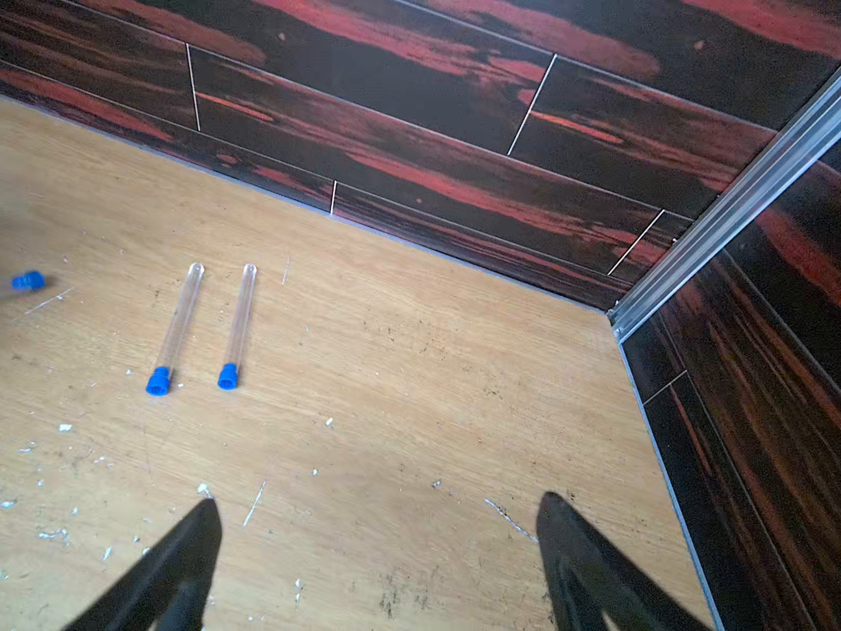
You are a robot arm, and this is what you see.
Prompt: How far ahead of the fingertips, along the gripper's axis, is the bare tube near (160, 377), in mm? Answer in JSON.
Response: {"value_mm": 191}

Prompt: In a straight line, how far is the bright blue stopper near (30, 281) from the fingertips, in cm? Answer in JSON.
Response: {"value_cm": 42.5}

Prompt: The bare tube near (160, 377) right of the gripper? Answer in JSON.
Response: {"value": false}

